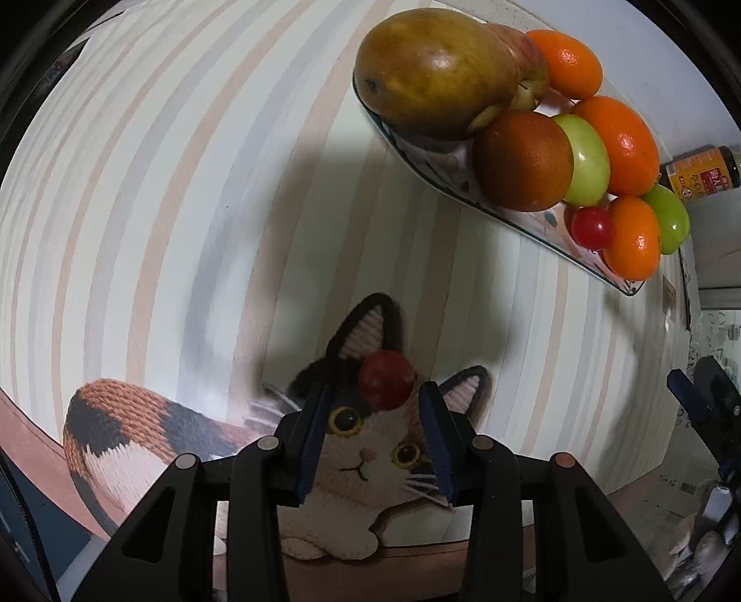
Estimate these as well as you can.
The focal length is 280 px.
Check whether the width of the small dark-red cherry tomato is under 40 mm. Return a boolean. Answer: true
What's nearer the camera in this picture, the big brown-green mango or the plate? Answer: big brown-green mango
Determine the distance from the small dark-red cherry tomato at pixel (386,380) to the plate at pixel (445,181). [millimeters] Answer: 95
